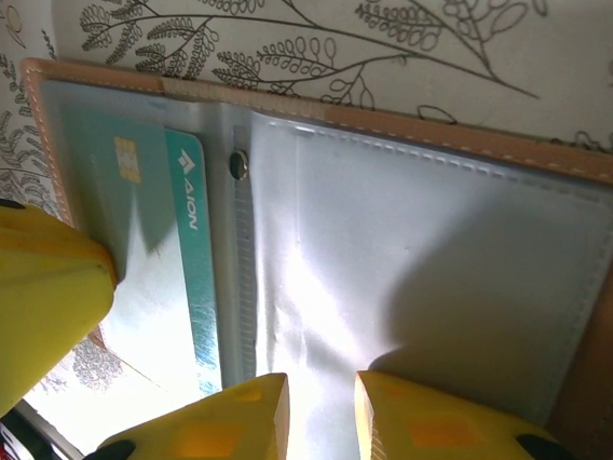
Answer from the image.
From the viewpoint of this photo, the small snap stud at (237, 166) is 91mm away.
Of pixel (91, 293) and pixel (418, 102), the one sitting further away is pixel (91, 293).
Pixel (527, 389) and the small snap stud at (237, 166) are 70mm apart.
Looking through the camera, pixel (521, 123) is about 61mm away.
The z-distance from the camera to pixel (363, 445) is 87mm.
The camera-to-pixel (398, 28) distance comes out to 66mm.
